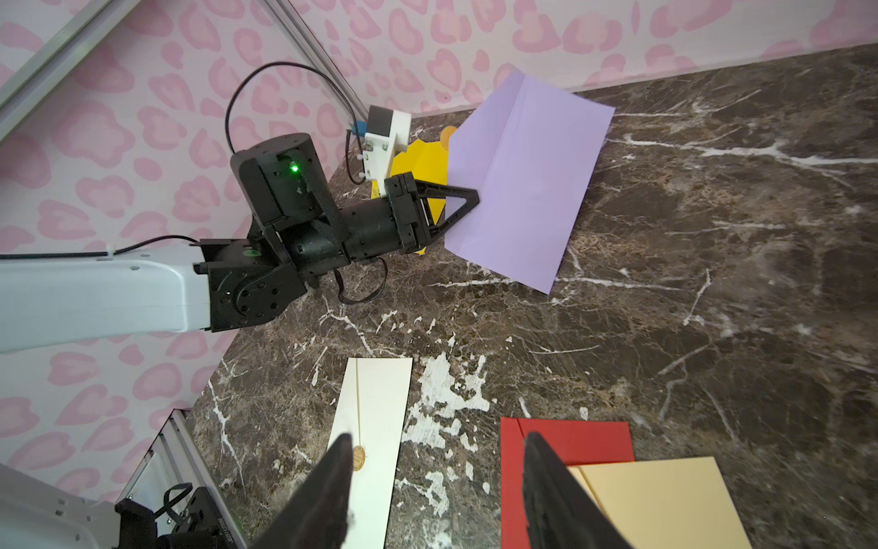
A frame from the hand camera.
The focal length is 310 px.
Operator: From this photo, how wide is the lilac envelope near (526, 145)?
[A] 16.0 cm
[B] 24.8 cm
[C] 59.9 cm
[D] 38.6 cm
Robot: A
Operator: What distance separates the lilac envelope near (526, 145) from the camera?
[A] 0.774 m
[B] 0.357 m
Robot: B
